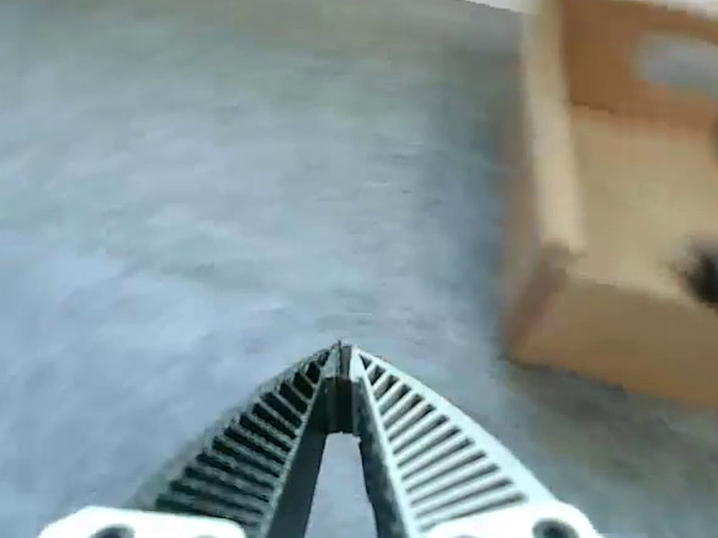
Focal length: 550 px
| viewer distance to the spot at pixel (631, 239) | 25.8 centimeters |
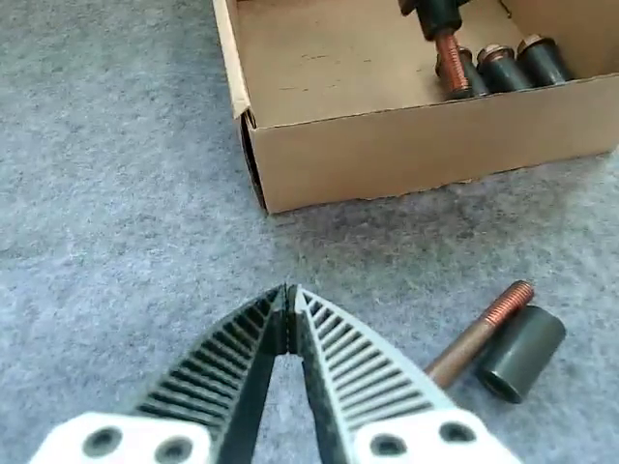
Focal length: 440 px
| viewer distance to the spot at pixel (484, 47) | 24.1 centimeters |
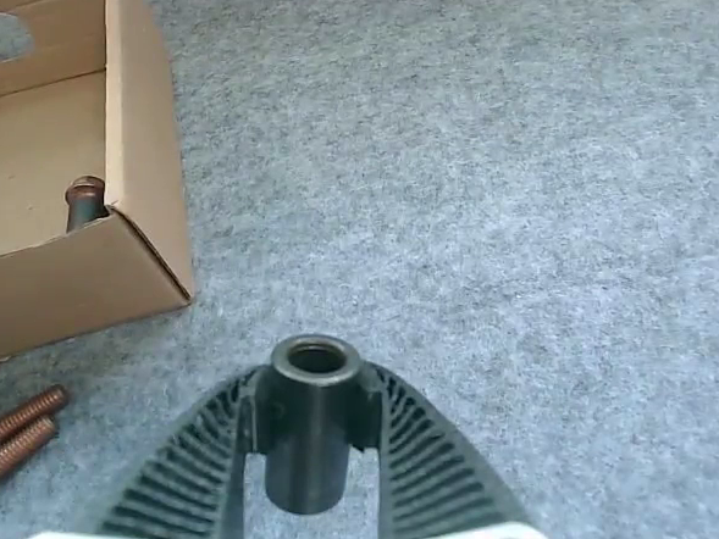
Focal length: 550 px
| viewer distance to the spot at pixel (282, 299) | 22.9 centimeters |
